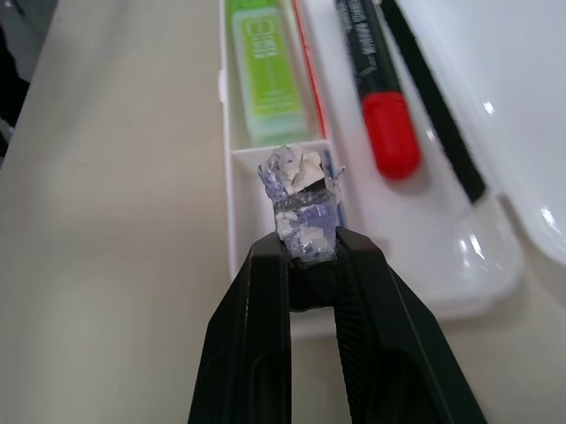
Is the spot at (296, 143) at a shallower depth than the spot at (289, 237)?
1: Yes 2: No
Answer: 2
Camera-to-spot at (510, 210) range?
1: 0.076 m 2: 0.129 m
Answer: 2
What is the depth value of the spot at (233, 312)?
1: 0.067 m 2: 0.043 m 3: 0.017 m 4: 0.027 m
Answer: 1
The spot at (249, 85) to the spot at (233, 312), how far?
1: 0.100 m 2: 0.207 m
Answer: 1
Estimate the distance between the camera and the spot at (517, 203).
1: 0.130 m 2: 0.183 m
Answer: 1
